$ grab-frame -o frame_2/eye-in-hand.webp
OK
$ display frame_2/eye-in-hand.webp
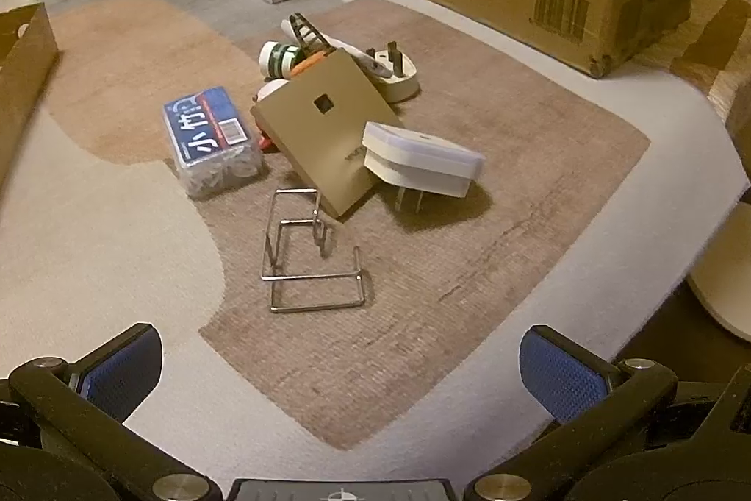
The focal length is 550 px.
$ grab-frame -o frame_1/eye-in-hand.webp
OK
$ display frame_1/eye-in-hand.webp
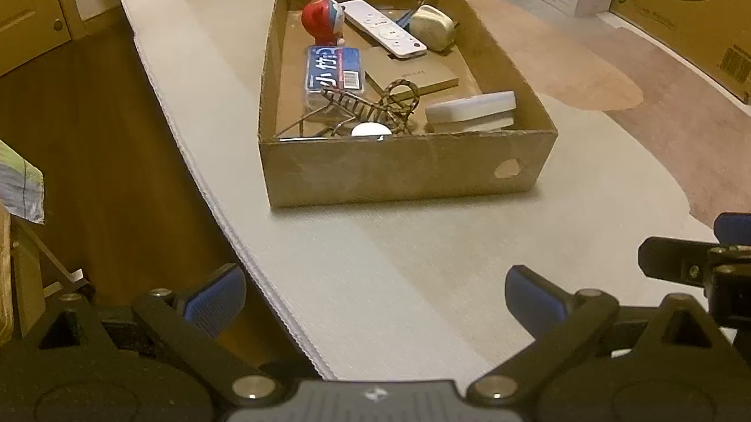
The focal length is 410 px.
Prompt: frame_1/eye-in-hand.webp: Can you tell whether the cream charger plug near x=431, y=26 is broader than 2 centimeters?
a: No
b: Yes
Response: b

